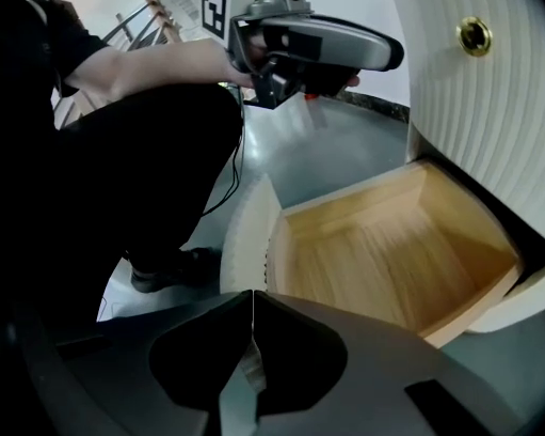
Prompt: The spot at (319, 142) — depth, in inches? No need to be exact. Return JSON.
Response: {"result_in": 29}

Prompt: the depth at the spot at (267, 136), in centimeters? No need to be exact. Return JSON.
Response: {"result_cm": 98}

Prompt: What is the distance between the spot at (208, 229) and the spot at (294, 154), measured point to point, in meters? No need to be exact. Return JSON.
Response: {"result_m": 0.50}

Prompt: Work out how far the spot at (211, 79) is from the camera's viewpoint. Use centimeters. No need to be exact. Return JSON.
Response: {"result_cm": 18}

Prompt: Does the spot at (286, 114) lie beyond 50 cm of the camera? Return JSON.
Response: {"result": true}

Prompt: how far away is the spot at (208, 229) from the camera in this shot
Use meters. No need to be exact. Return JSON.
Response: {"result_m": 0.56}

